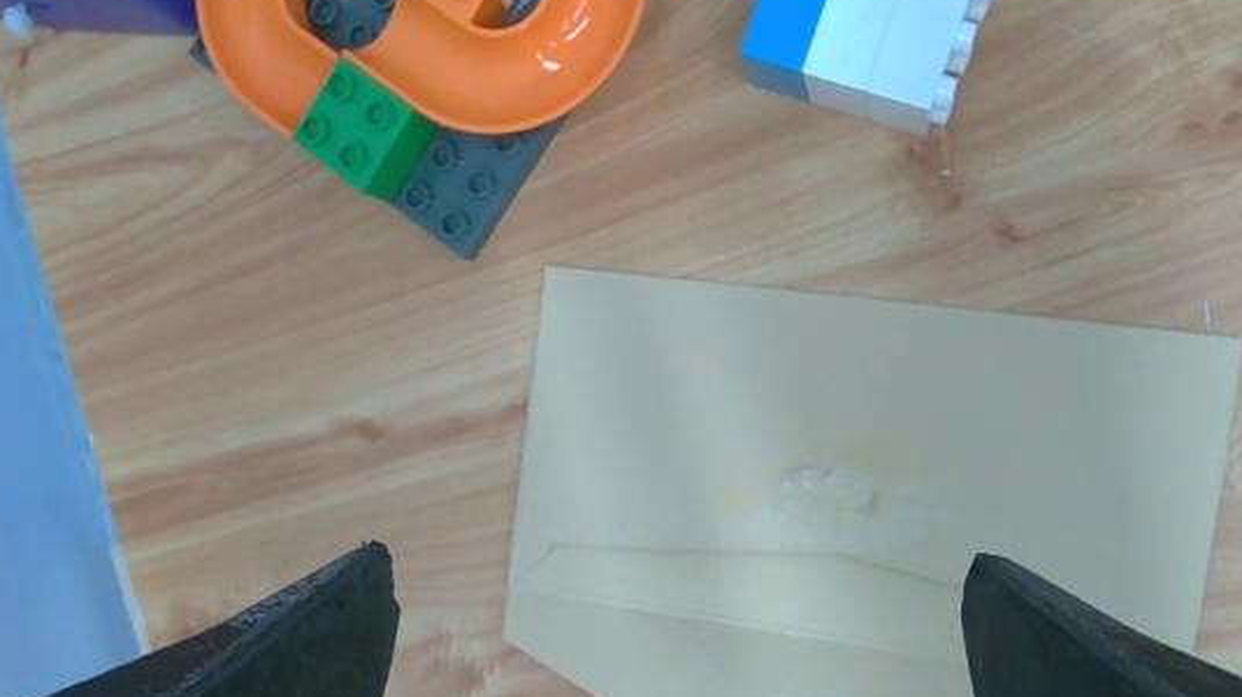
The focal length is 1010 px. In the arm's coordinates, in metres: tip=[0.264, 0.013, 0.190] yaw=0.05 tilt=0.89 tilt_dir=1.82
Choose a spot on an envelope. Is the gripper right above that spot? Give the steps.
Envelope: pixel (795, 447)
Spot straight below the gripper: (806, 499)
Offset right in the picture ≈ -0.004 m
Offset up in the picture ≈ 0.017 m
Picture right, in the arm's axes = (cos(yaw), sin(yaw)) = (cos(0.05), sin(0.05)) = (0.999, 0.050)
Picture up, in the arm's axes = (-sin(yaw), cos(yaw)) = (-0.050, 0.999)
Move = offset right × picture right + offset up × picture up = -0.004 × (0.999, 0.050) + 0.017 × (-0.050, 0.999) = (-0.005, 0.017) m
Goal = tip + move = (0.264, 0.013) + (-0.005, 0.017) = (0.259, 0.030) m
Length of the move = √((-0.005)² + 0.017²) = 0.018 m
Lined up (within 0.02 m)? 0.018 < 0.02, so yes
